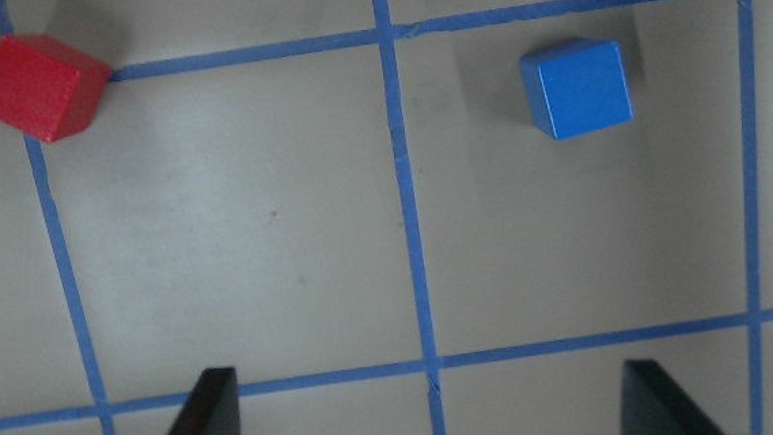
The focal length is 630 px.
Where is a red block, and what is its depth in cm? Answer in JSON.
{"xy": [40, 89], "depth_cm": 37.3}
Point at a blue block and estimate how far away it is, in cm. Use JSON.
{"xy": [576, 89], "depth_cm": 37.6}
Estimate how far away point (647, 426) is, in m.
0.132
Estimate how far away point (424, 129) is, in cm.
43.0
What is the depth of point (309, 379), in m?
0.466
